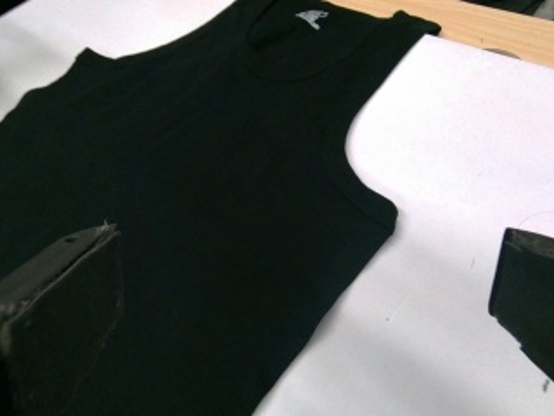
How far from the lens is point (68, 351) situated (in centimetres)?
6.6

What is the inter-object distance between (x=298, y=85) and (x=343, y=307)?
192mm

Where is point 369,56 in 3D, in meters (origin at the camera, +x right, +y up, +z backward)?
(0.080, 0.132, -0.329)

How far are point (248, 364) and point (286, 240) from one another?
0.255 feet

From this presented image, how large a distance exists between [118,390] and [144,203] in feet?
0.411

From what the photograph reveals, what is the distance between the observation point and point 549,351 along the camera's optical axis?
78 mm

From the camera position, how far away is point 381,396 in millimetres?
188

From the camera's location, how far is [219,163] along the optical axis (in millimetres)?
283

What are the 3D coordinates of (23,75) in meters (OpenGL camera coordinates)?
(-0.278, 0.145, -0.403)

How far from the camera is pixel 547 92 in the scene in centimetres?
28.1

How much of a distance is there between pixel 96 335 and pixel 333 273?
16.6 cm

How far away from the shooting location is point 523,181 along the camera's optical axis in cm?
24.3

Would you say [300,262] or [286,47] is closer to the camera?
[300,262]

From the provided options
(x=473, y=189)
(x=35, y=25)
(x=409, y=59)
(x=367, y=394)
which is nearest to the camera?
(x=367, y=394)

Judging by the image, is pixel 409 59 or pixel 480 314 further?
pixel 409 59

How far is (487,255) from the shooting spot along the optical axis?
220 mm

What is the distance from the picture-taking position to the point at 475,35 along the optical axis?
363mm
